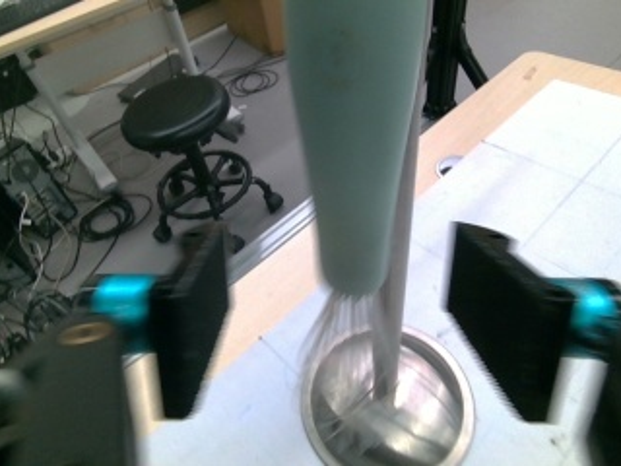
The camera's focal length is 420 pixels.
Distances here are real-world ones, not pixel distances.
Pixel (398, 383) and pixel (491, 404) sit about 7.9 centimeters from each other.
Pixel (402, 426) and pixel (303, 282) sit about 17.9 centimeters from each other.
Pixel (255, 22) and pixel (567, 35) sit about 150.6 centimeters from each other.
